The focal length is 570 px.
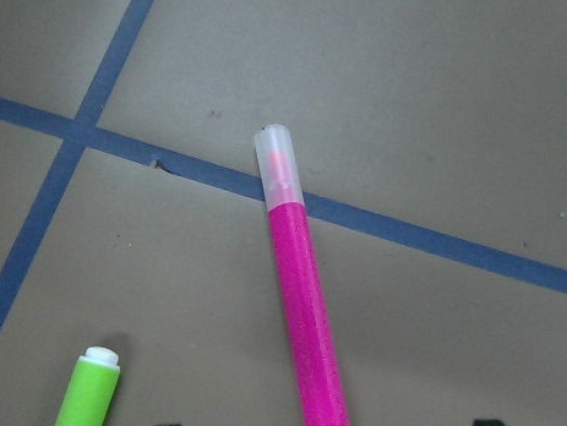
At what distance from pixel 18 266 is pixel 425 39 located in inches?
8.11

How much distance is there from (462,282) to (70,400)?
0.157m

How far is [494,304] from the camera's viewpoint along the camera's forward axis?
22.8cm

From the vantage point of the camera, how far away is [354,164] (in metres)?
0.248

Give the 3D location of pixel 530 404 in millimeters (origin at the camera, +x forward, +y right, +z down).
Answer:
(214, 95, 73)

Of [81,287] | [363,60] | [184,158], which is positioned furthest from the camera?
[363,60]

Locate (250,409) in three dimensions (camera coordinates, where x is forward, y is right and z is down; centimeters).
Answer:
(21.0, -1.2, 7.4)

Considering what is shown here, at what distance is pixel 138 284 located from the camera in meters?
0.226

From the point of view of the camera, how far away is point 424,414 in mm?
212

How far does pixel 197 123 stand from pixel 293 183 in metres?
0.053

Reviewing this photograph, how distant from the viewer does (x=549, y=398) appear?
215mm

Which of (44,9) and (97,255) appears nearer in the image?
(97,255)

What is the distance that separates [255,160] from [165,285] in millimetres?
66

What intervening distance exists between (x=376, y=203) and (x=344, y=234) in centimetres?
2.0

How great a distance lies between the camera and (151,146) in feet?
0.813

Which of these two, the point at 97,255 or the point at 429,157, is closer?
the point at 97,255

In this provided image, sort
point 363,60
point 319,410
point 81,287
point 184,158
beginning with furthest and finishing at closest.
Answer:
point 363,60 > point 184,158 > point 81,287 > point 319,410

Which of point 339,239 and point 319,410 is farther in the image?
point 339,239

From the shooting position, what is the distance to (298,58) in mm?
266

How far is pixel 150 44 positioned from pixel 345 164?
4.20 inches

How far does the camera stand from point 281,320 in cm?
22.3

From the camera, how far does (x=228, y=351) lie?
0.714 feet

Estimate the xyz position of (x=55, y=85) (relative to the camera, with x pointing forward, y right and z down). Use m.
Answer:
(0.257, -0.102, -0.057)
